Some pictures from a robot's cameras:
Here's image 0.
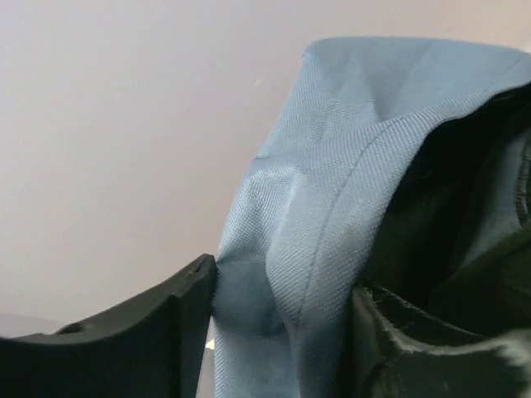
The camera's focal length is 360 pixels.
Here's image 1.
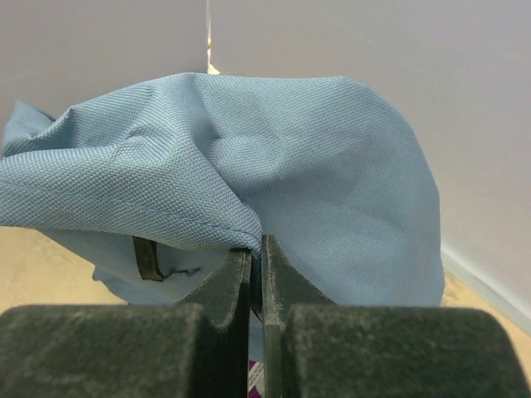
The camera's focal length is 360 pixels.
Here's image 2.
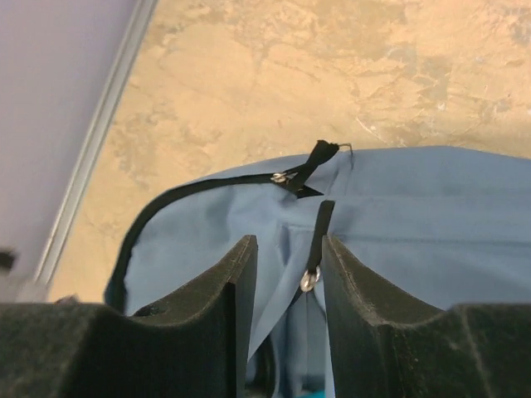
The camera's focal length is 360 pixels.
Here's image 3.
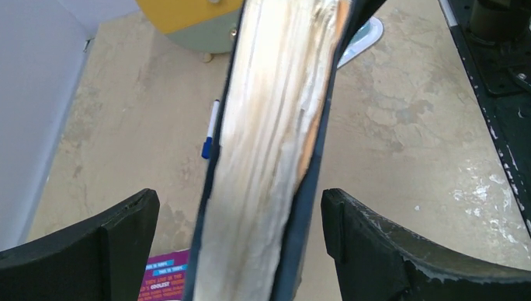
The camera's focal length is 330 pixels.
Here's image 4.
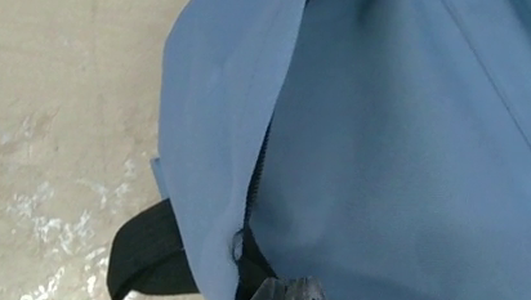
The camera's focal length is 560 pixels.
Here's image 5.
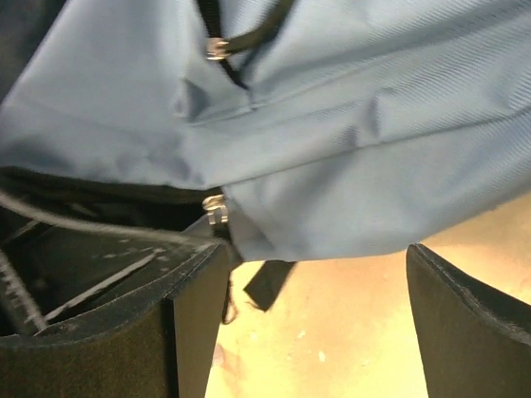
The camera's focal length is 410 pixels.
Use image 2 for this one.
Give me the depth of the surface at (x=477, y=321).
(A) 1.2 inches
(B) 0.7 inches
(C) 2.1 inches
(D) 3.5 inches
A
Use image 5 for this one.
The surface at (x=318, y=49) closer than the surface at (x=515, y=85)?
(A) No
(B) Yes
A
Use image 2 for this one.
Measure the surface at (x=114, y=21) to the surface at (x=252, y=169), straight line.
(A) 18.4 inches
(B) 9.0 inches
A
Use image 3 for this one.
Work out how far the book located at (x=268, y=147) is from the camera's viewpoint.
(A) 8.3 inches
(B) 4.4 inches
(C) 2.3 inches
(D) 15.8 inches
B
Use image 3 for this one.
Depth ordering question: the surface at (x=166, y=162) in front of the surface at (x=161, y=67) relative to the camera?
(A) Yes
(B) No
A
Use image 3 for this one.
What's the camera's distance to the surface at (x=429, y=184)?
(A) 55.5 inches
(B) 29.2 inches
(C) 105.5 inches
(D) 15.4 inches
D
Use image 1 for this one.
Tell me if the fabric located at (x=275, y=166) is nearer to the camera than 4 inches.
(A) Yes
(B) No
B
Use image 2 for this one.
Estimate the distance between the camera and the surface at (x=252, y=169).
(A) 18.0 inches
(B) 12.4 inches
B
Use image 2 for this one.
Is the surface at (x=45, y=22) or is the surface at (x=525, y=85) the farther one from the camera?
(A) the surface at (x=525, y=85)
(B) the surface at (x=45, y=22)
B
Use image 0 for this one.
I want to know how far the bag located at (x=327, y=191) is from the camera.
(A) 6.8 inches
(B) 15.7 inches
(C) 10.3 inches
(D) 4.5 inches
D
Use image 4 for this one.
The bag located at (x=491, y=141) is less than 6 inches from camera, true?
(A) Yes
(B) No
B
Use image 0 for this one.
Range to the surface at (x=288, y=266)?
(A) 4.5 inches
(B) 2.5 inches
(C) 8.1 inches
A
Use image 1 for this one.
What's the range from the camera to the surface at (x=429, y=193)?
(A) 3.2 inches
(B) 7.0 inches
B
